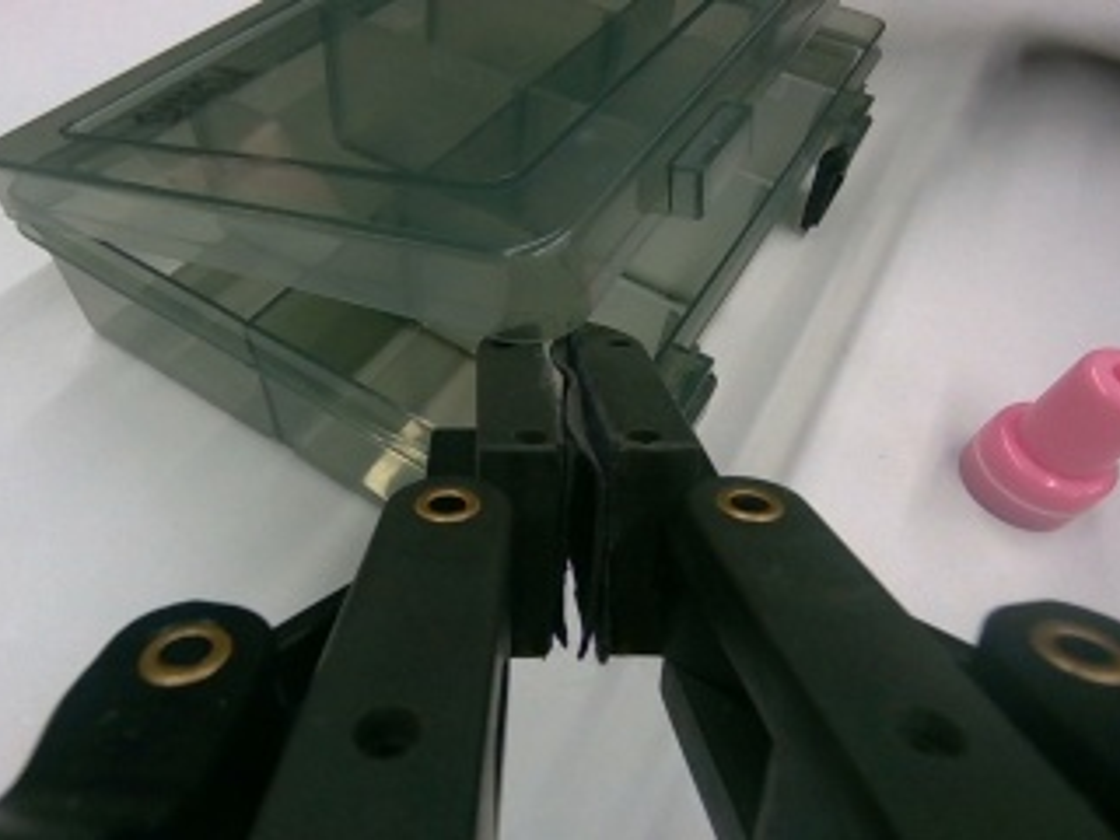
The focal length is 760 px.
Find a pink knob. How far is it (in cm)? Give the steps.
Position in the image: (1037, 463)
Endpoints: (1037, 402), (1114, 479)
Apparent span = √((1114 - 1037)² + (479 - 402)²) = 109 px
Physical span ≈ 2.3 cm
Depth = focal length · physical span / apparent span = 760 · 2.3 / 109 = 16.0 cm
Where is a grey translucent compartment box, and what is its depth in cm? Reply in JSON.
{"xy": [337, 376], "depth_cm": 12.5}
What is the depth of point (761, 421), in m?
0.181
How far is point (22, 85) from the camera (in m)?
0.247
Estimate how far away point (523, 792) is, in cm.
12.9
